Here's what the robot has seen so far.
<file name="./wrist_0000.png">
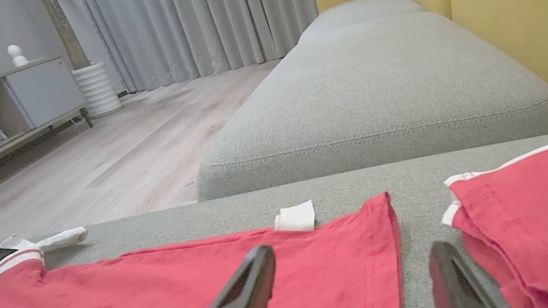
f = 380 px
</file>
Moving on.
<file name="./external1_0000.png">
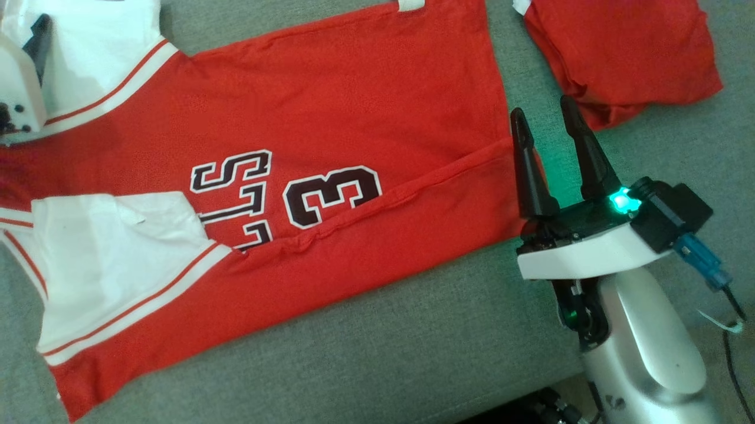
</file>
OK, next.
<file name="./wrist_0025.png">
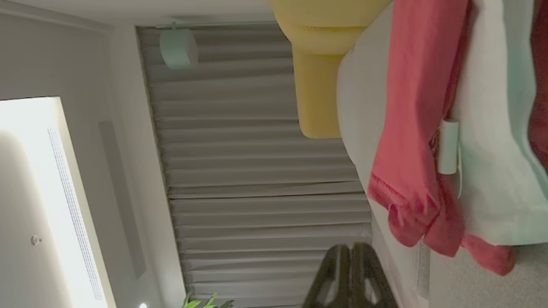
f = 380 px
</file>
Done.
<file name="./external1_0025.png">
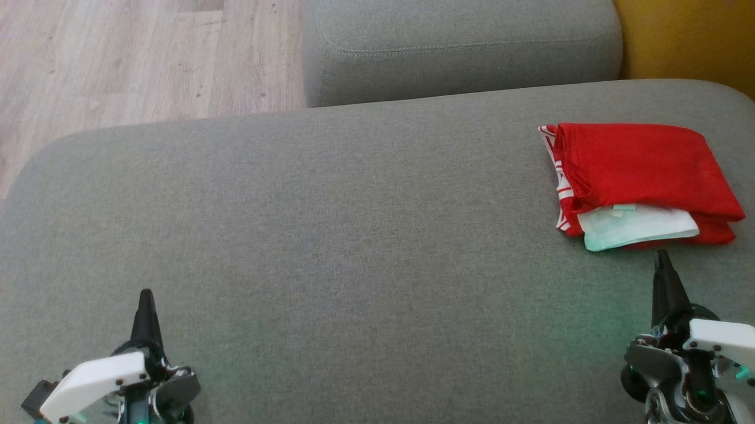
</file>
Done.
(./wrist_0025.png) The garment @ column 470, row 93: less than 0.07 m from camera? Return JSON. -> {"estimate": false}
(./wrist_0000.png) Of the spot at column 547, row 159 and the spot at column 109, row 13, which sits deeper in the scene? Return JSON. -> {"estimate": "spot at column 109, row 13"}
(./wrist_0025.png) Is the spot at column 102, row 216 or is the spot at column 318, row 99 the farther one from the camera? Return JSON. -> {"estimate": "spot at column 102, row 216"}
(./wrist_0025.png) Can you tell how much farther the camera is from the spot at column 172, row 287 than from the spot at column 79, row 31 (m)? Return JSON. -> {"estimate_m": 0.73}
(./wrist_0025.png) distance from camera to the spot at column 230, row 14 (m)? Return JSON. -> {"estimate_m": 3.24}
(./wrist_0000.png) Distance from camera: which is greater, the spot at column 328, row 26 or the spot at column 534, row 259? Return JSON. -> {"estimate": "spot at column 328, row 26"}
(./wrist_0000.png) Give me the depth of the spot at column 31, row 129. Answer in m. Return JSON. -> {"estimate_m": 2.61}
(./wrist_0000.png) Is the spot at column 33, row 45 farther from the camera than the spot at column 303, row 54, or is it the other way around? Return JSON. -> {"estimate": "spot at column 33, row 45"}
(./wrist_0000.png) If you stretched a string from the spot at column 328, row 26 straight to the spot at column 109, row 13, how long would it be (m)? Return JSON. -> {"estimate_m": 2.79}
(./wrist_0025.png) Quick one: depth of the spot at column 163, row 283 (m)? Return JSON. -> {"estimate_m": 4.19}
